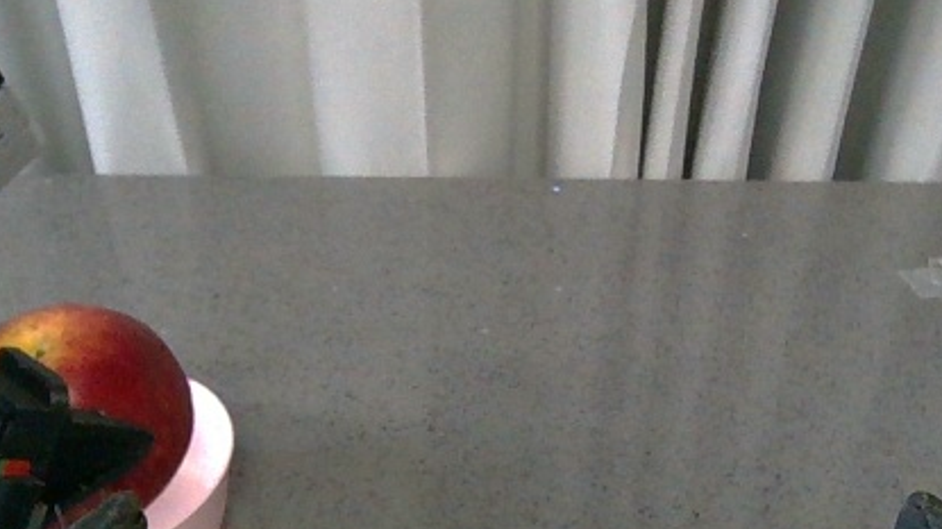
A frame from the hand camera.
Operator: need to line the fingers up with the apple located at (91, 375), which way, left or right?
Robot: Left.
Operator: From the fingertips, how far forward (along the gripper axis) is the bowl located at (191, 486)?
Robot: 21.8cm.
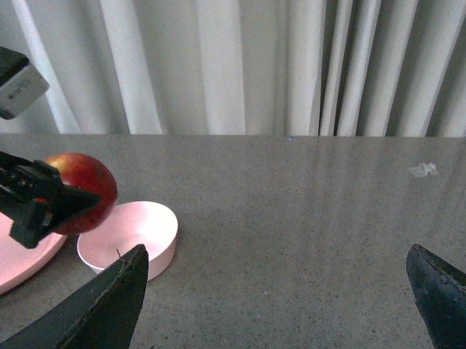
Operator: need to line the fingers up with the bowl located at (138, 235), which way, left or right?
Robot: Left.
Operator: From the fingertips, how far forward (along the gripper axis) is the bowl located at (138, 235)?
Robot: 26.4cm.
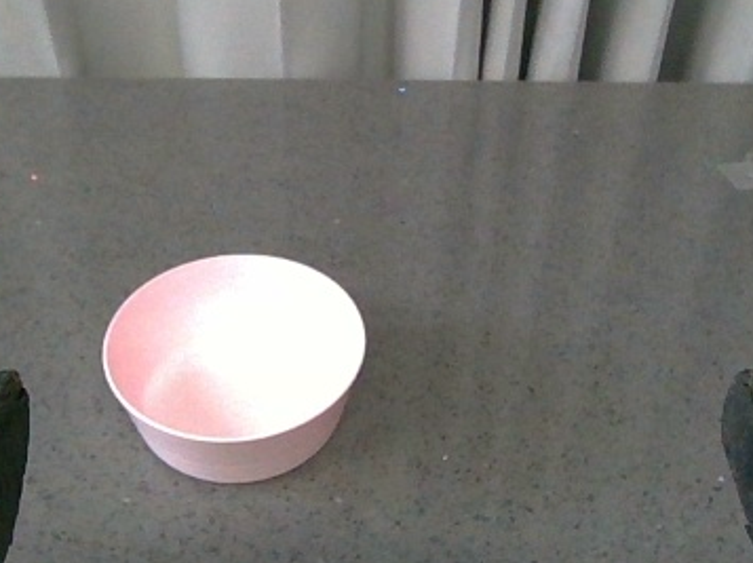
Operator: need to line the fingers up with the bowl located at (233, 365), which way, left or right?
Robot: Left.
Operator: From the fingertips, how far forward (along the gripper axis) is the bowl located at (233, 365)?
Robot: 25.9cm.
